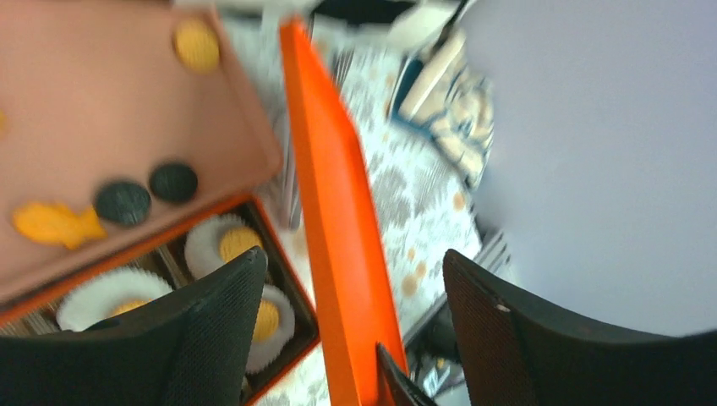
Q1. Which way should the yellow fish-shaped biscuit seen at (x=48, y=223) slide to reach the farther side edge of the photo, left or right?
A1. right

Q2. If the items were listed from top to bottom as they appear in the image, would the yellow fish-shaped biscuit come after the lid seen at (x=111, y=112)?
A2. yes

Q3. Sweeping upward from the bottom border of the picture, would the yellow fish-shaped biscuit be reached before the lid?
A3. yes

